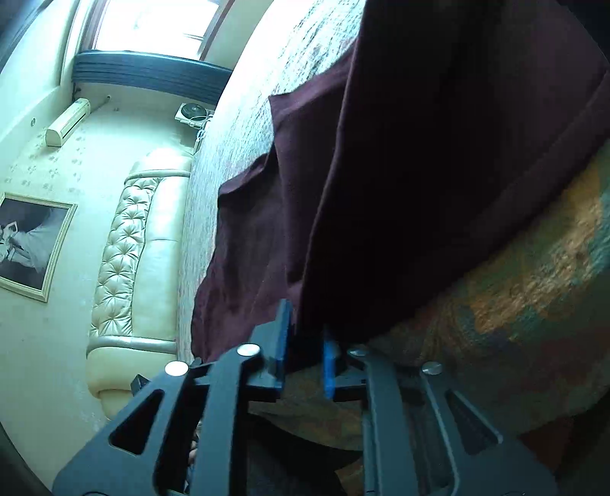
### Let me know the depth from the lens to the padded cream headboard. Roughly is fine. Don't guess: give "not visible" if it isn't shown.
114 centimeters

